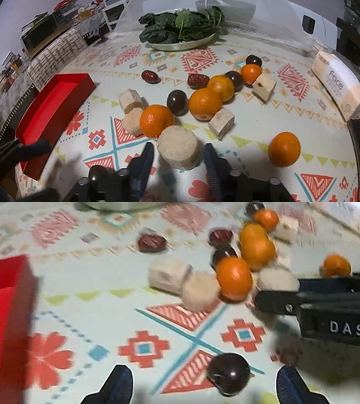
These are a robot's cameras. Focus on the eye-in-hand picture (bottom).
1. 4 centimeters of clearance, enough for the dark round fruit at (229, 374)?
yes
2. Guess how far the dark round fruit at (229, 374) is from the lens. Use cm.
15.3 centimeters
